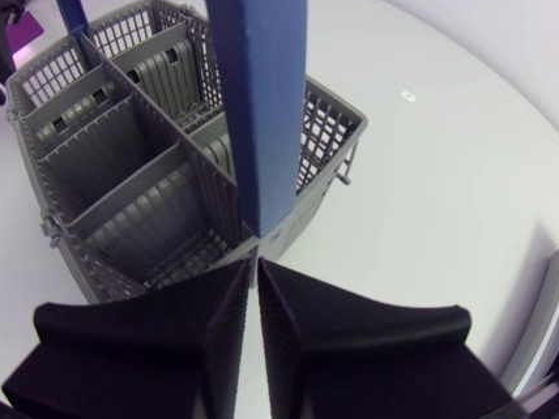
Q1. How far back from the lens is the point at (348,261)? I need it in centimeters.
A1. 23.2 cm

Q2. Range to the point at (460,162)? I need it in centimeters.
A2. 29.1 cm

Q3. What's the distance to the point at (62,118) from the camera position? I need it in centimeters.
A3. 15.1 cm

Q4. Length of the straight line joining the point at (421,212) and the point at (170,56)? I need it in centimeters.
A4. 25.8 cm

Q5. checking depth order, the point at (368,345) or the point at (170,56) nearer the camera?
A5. the point at (368,345)

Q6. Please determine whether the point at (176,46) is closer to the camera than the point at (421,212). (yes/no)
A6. yes

